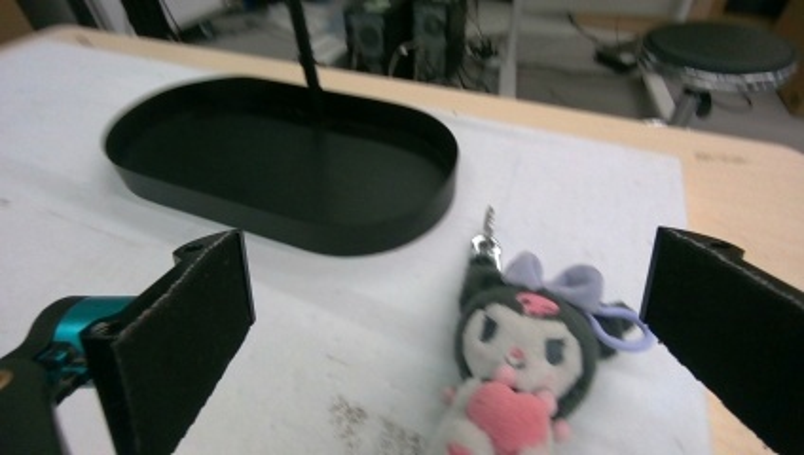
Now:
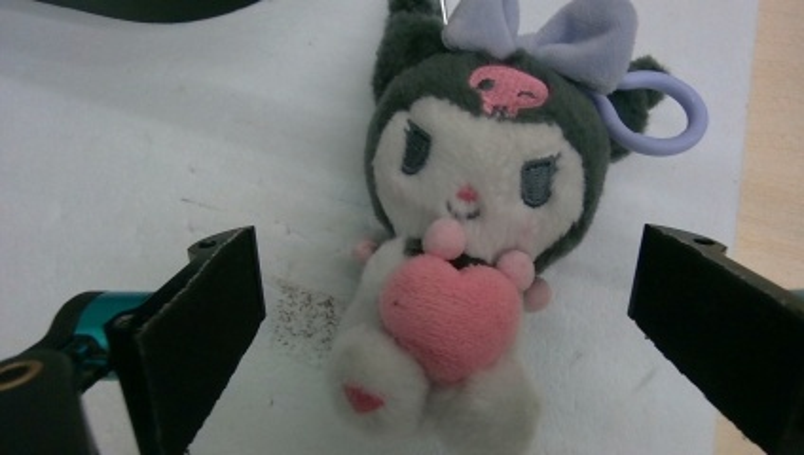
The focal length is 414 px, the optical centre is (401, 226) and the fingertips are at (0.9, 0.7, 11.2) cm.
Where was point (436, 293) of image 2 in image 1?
[502, 396]
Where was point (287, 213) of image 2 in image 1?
[393, 374]
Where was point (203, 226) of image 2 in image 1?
[337, 375]
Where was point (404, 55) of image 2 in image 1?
[479, 286]
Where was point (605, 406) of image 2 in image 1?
out of view
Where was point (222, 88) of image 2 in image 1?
[362, 294]
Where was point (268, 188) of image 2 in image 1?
[382, 357]
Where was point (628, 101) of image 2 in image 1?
[609, 323]
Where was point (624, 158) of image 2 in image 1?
[610, 357]
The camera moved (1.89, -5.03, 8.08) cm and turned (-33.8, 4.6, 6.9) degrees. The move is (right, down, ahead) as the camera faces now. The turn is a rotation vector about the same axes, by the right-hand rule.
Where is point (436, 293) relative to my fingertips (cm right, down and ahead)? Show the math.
Same point in image 1: (502, 396)
Lens distortion: small
Corrected for the turn = (502, 396) rotated by (33.8, -4.6, -6.9) degrees = (466, 131)
Disparity in y = 131 - 293 = -162 px
Pixels from centre = 131 - 226 = -95 px
Depth = (focal length · move down - pixels from centre · move ahead) / disparity = (414 · (-5.03) - (-95) · 8.08) / (-162) = (-2082.42 - (-767.6)) / (-162) = -1314.82 / (-162) = 8.1 cm
Right of the camera = (x - centre x) · depth / focal length = (436 - 401) · 8.1 / 414 = 0.7 cm
Down from the camera = (y - centre y) · depth / focal length = (293 - 226) · 8.1 / 414 = 1.3 cm
From the fingertips = (right, down, depth) - fingertips = (0.7, 1.3, 8.1) - (0.9, 0.7, 11.2) = (-0.2, 0.6, -3.1) cm
Between the fingers? maybe
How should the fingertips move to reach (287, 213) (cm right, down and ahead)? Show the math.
Same point in image 1: (393, 374)
Lens distortion: small
Corrected for the turn = (393, 374) rotated by (33.8, -4.6, -6.9) degrees = (362, 124)
Disparity in y = 124 - 213 = -89 px
Pixels from centre = 124 - 226 = -102 px
Depth = (focal length · move down - pixels from centre · move ahead) / disparity = (414 · (-5.03) - (-102) · 8.08) / (-89) = (-2082.42 - (-824.16)) / (-89) = -1258.26 / (-89) = 14.1 cm
Right of the camera = (x - centre x) · depth / focal length = (287 - 401) · 14.1 / 414 = -3.9 cm
Down from the camera = (y - centre y) · depth / focal length = (213 - 226) · 14.1 / 414 = -0.4 cm
From the fingertips = (right, down, depth) - fingertips = (-3.9, -0.4, 14.1) - (0.9, 0.7, 11.2) = (-4.8, -1.1, 2.9) cm
Between the fingers? no
